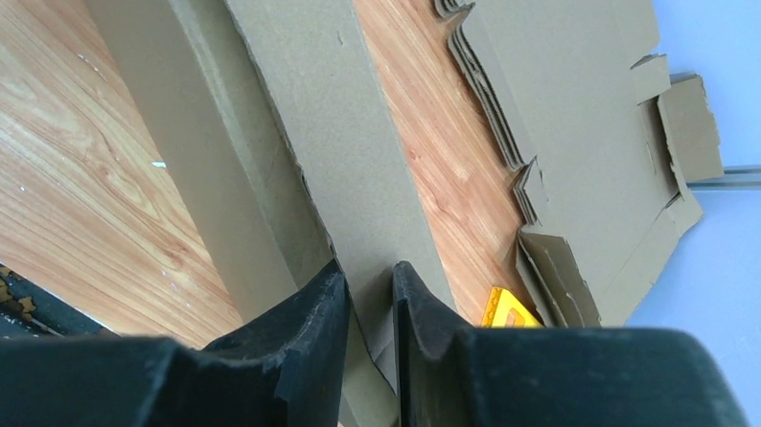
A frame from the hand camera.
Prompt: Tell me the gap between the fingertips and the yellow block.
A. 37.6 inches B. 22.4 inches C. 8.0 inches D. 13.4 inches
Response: D

